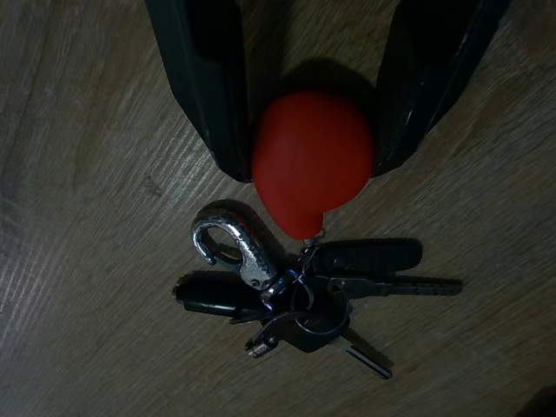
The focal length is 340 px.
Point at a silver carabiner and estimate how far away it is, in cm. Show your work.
Position in the image: (255, 269)
Edges: (198, 213), (269, 285)
Span in pixels = sqrt((269 - 198)^2 + (285 - 213)^2) = 101 px
Real span ≈ 3.9 cm
Distance = focal length * real span / span in pixels = 340 * 3.9 / 101 = 13.1 cm
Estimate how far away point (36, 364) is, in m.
0.195
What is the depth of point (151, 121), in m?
0.112
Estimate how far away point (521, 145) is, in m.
0.109
